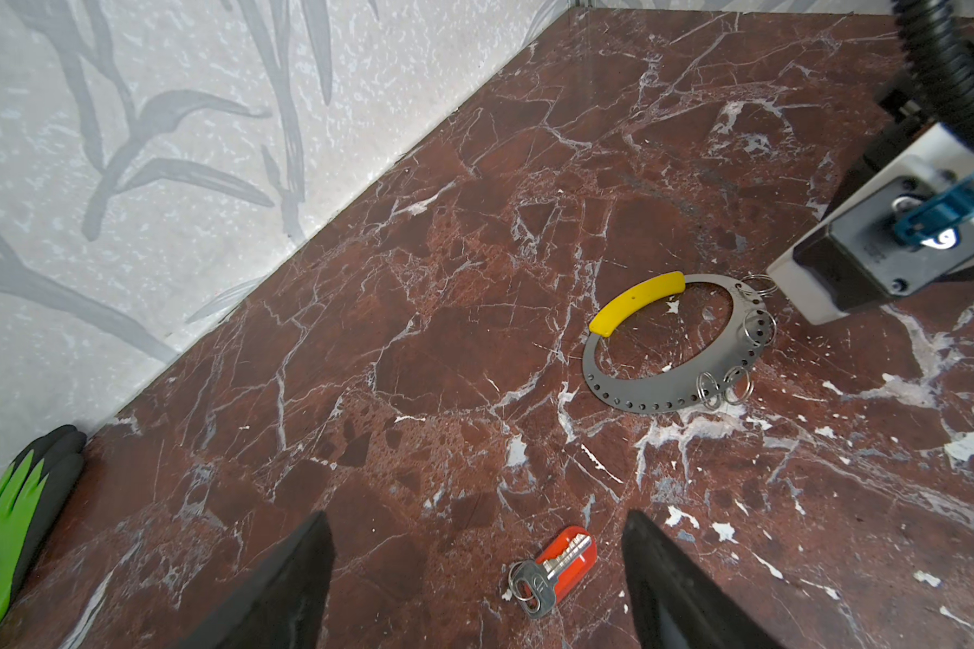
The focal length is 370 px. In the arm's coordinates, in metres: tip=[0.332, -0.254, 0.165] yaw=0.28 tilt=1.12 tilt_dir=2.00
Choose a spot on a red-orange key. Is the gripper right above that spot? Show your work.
Red-orange key: pixel (548, 576)
Where the gripper would land: (549, 575)
Gap right in the picture ≈ -0.001 m
Gap up in the picture ≈ -0.001 m
Picture right, in the arm's axes = (cos(yaw), sin(yaw)) = (cos(0.28), sin(0.28)) = (0.961, 0.276)
Picture up, in the arm's axes = (-sin(yaw), cos(yaw)) = (-0.276, 0.961)
Move = gap right × picture right + gap up × picture up = -0.001 × (0.961, 0.276) + (-0.001) × (-0.276, 0.961) = (-0.001, -0.001) m
New position = tip + move = (0.332, -0.254) + (-0.001, -0.001) = (0.331, -0.255) m
Length of the move = √((-0.001)² + (-0.001)²) = 0.001 m
Lined up (within 0.02 m)? 0.001 < 0.02, so yes
